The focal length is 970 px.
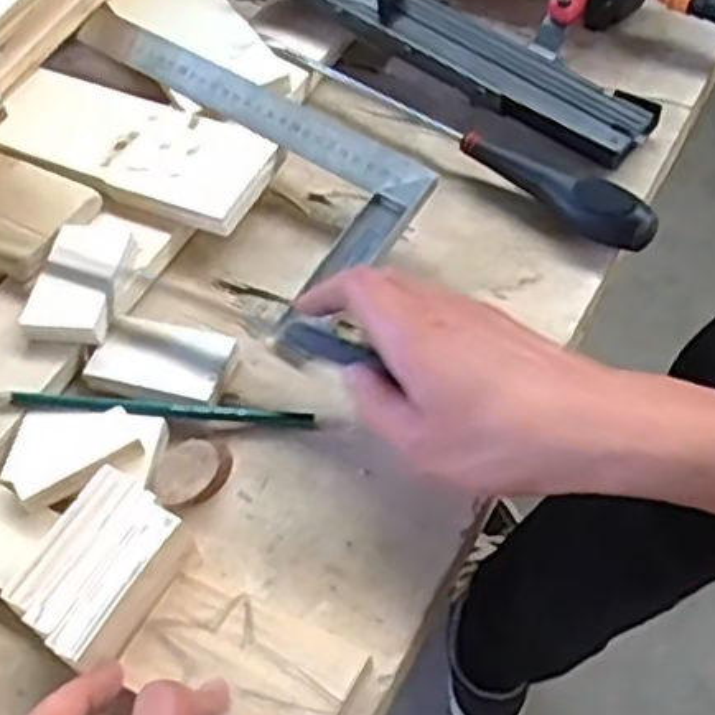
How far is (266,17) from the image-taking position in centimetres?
69.3

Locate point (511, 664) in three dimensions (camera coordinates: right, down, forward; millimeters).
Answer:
(152, 303, 952)

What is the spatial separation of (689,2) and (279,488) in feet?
1.333

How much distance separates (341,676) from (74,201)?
1.059ft

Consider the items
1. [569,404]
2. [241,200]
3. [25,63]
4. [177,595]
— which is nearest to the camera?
[569,404]

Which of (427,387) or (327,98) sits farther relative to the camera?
(327,98)

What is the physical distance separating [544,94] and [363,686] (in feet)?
1.193

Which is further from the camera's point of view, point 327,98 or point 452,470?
point 327,98

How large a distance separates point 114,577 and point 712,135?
1391 millimetres

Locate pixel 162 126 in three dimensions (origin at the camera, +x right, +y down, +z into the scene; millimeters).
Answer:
(-121, -144, 610)

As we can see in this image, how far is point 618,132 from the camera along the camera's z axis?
0.565 metres

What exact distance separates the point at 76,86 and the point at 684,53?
1.314 ft

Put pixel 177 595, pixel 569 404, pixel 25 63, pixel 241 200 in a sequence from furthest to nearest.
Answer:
pixel 25 63 → pixel 241 200 → pixel 177 595 → pixel 569 404

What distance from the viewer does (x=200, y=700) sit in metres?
0.383

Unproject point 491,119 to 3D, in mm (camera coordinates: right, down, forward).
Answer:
(85, -151, 614)

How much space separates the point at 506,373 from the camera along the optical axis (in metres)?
0.395

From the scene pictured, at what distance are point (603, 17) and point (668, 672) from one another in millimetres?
728

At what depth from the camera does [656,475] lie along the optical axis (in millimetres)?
361

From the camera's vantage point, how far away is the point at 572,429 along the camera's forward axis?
37.2cm

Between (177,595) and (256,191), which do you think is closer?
(177,595)

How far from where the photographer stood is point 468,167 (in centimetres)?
59.5

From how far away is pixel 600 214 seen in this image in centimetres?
52.2

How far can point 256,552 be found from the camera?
458mm
